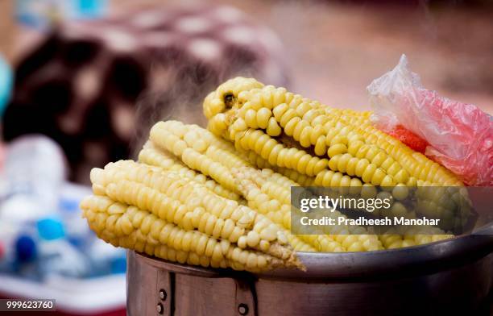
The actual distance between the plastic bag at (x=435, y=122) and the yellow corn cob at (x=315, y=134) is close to 0.086m.
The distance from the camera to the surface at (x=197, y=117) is 0.815m.
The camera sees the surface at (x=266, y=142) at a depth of 0.679m.
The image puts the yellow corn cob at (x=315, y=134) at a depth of 0.670m.
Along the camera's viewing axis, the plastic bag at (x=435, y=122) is 0.699m out.
